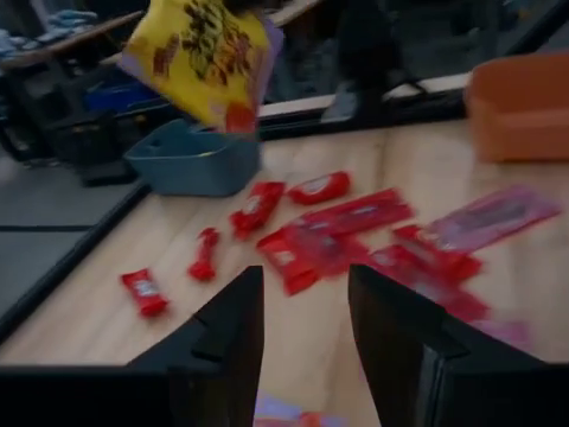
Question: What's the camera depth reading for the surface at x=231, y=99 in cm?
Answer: around 19.6 cm

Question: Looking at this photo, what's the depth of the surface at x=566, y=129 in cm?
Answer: around 40.8 cm

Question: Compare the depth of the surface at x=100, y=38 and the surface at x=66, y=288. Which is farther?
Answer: the surface at x=100, y=38

